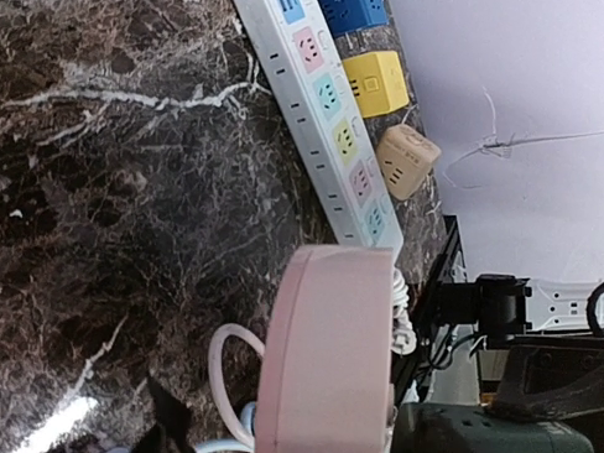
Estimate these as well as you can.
Input: with the yellow cube at (376, 77) as reference, is the beige cube at (406, 154) up or down in the image
Output: Down.
Input: Horizontally in the image, which side of the gripper is the beige cube at (406, 154) on?
Output: Right.
Input: In this photo, is the gripper on the left or the right side of the yellow cube at (376, 77)?
Output: Left.
